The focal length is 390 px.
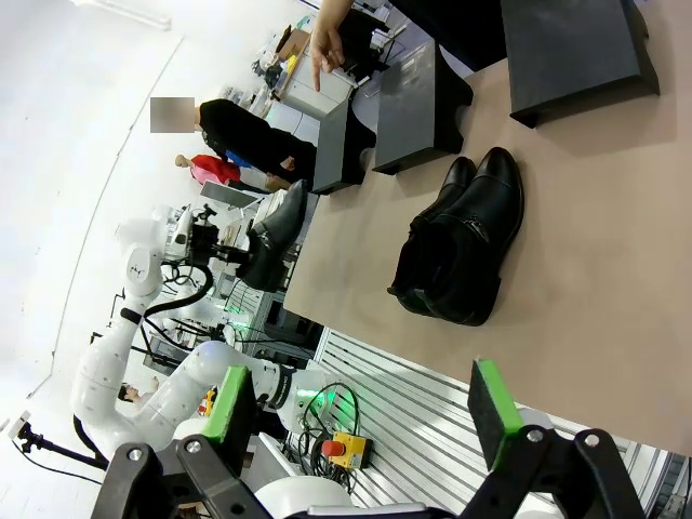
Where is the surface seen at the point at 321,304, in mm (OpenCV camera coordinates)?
(-64, 95, 992)

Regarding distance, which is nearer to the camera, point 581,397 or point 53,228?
point 581,397

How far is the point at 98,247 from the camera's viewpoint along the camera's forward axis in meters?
4.068

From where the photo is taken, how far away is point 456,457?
61.2 cm

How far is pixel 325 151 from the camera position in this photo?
3.632 ft

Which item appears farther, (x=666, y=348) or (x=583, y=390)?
(x=583, y=390)

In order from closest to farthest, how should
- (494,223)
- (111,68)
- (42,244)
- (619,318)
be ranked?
1. (619,318)
2. (494,223)
3. (42,244)
4. (111,68)

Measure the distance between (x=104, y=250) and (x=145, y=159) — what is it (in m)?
1.221

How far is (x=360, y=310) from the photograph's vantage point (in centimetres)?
80.4

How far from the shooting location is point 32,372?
3.707m

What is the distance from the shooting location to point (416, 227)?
538 millimetres

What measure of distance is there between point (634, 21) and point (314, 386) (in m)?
1.079

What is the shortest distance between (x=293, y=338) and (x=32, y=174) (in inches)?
162.91

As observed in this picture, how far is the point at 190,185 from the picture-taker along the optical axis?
454.0 centimetres

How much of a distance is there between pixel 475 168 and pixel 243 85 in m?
5.052

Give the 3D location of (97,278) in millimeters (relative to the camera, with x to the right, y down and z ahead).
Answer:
(-2995, 136, 4066)

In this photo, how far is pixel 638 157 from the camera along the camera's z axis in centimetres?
35.2

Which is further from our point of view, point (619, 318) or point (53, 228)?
point (53, 228)

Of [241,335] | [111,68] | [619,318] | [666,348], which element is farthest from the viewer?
[111,68]

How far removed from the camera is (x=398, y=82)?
77.9 centimetres

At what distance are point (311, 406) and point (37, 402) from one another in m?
4.168

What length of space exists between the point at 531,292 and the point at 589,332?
0.338 ft

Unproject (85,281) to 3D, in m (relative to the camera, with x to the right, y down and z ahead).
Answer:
(-3.142, 0.176, 4.003)
